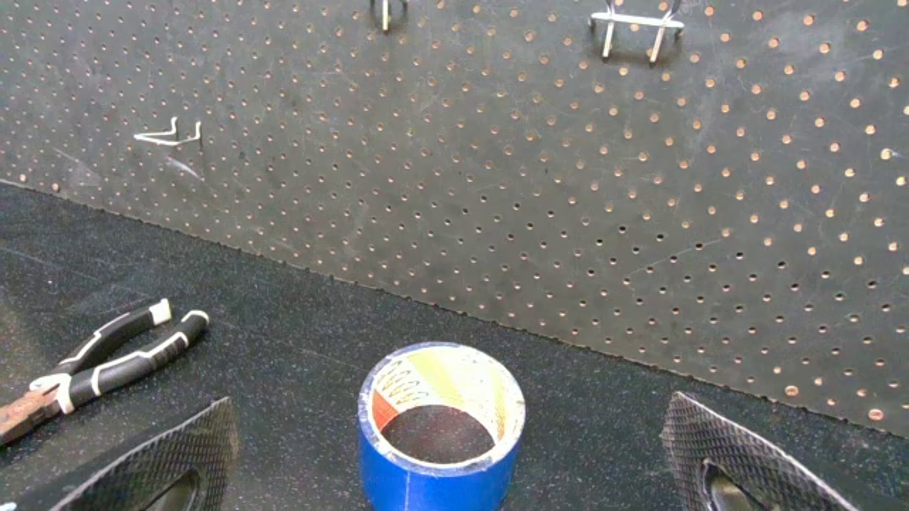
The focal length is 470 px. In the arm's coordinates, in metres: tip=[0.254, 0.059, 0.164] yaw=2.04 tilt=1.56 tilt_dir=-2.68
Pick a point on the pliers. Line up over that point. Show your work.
Pliers: pixel (80, 378)
Where the gripper would land: below the picture
Error right in the picture ≈ -0.215 m
Error up in the picture ≈ 0.135 m
Picture right, in the arm's axes = (cos(yaw), sin(yaw)) = (cos(2.04), sin(2.04)) = (-0.452, 0.892)
Picture up, in the arm's axes = (-sin(yaw), cos(yaw)) = (-0.892, -0.452)
Move = error right × picture right + error up × picture up = -0.215 × (-0.452, 0.892) + 0.135 × (-0.892, -0.452) = (-0.023, -0.253) m
Target = tip + move = (0.254, 0.059) + (-0.023, -0.253) = (0.231, -0.194) m
Length of the move = √((-0.023)² + (-0.253)²) = 0.254 m
Lined up already (within 0.02 m)? 0.254 ≥ 0.02, so no
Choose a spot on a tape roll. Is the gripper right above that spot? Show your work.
Tape roll: pixel (441, 395)
Where the gripper would land: below the picture
Error right in the picture ≈ 0.005 m
Error up in the picture ≈ 0.150 m
Picture right, in the arm's axes = (cos(yaw), sin(yaw)) = (cos(2.04), sin(2.04)) = (-0.452, 0.892)
Picture up, in the arm's axes = (-sin(yaw), cos(yaw)) = (-0.892, -0.452)
Move = error right × picture right + error up × picture up = 0.005 × (-0.452, 0.892) + 0.150 × (-0.892, -0.452) = (-0.136, -0.063) m
Target = tip + move = (0.254, 0.059) + (-0.136, -0.063) = (0.118, -0.004) m
Length of the move = √((-0.136)² + (-0.063)²) = 0.150 m
Lined up (within 0.02 m)? 0.150 ≥ 0.02, so no
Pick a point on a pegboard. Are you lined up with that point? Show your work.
Pegboard: pixel (645, 210)
Where the gripper would land: below the picture
Error right in the picture ≈ 0.136 m
Error up in the picture ≈ 0.230 m
Picture right, in the arm's axes = (cos(yaw), sin(yaw)) = (cos(2.04), sin(2.04)) = (-0.452, 0.892)
Picture up, in the arm's axes = (-sin(yaw), cos(yaw)) = (-0.892, -0.452)
Move = error right × picture right + error up × picture up = 0.136 × (-0.452, 0.892) + 0.230 × (-0.892, -0.452) = (-0.267, 0.017) m
Target = tip + move = (0.254, 0.059) + (-0.267, 0.017) = (-0.013, 0.076) m
Length of the move = √((-0.267)² + 0.017²) = 0.268 m
Lined up (within 0.02 m)? 0.268 ≥ 0.02, so no
